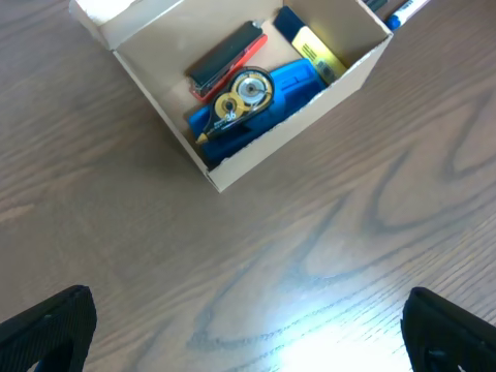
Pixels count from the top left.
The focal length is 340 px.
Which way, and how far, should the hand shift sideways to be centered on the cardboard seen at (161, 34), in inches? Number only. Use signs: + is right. -3
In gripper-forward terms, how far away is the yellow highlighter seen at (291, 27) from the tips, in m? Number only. 0.33
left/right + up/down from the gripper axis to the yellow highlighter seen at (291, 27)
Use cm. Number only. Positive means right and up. (5, 7)
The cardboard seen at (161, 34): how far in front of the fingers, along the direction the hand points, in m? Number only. 0.26
